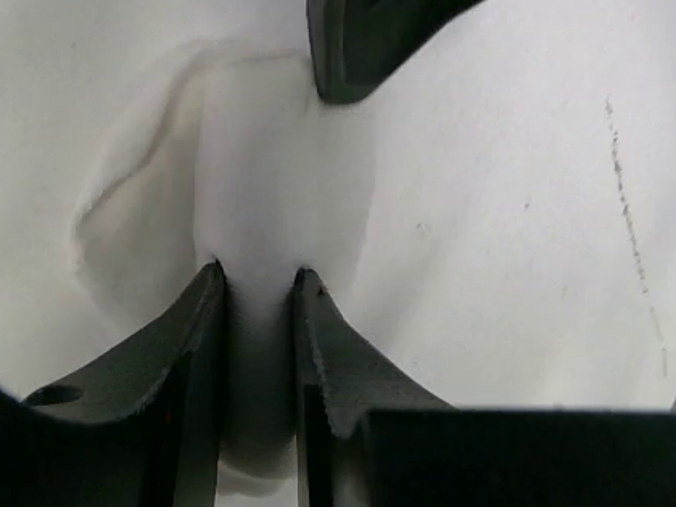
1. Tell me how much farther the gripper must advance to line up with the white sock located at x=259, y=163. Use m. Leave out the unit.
0.016
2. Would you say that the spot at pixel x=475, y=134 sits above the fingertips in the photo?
Yes
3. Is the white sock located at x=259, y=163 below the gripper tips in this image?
No
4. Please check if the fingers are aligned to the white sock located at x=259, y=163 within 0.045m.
Yes
